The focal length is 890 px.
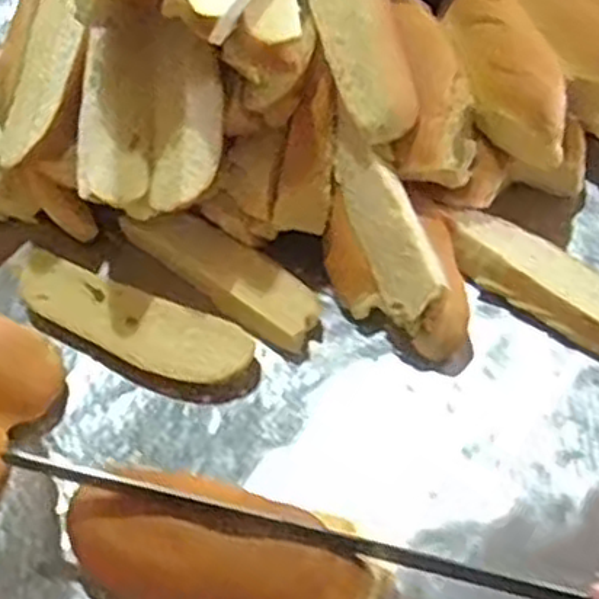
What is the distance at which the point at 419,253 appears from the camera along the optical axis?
488 millimetres

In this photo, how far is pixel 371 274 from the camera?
516 mm

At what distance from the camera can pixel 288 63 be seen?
0.461m

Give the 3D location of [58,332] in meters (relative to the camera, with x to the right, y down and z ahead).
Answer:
(-0.144, 0.018, 0.544)

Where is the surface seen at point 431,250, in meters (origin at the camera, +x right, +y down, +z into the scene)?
(0.073, -0.027, 0.490)

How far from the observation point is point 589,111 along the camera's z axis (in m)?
0.542

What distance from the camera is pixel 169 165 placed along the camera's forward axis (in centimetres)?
48.8

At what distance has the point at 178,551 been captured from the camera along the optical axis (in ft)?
1.394

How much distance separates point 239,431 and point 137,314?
92 mm

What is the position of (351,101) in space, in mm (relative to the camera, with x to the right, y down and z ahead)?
(29, -113, 497)

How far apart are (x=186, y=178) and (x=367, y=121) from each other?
10.6 cm

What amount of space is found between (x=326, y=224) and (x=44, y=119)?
175mm

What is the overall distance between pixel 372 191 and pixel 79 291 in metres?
0.186

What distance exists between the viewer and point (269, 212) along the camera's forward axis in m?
0.532

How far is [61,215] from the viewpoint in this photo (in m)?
0.567

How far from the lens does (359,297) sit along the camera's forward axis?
0.525 metres
